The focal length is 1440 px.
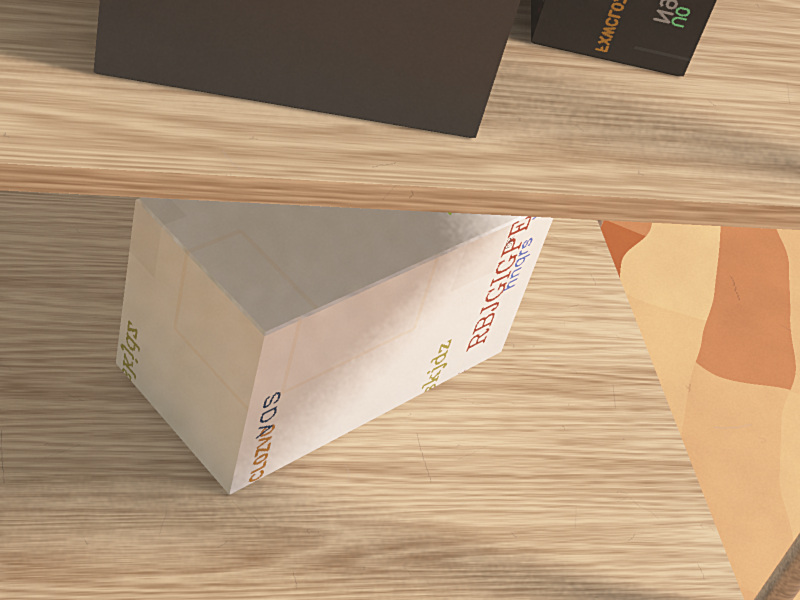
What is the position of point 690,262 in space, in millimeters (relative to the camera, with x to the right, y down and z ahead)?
(126, -16, 626)

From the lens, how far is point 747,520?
20.74 inches

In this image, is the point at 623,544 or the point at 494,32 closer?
the point at 494,32

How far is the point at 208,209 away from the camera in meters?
0.454

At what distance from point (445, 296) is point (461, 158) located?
164 mm

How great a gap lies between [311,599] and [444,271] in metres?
0.114

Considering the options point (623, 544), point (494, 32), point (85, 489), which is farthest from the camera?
point (623, 544)

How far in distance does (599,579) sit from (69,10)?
0.863 ft

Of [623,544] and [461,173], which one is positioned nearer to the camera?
[461,173]

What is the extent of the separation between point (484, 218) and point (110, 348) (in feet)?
0.461

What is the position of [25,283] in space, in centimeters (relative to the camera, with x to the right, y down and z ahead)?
(-13.6, -0.6, 52.2)

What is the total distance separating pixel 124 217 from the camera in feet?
1.830

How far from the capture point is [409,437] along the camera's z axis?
20.08 inches

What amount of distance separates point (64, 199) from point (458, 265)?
6.76 inches

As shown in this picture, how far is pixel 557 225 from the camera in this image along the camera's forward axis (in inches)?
24.11

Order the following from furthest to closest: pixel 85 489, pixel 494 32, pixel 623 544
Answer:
pixel 623 544 → pixel 85 489 → pixel 494 32

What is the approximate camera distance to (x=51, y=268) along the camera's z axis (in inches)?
20.87

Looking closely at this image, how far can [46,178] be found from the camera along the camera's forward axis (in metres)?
0.295

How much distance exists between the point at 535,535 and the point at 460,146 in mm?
203

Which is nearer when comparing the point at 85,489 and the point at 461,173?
the point at 461,173

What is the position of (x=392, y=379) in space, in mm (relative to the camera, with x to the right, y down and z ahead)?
(-3, 28, 500)

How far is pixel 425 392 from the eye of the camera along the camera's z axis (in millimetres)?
527

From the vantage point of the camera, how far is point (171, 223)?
446 millimetres
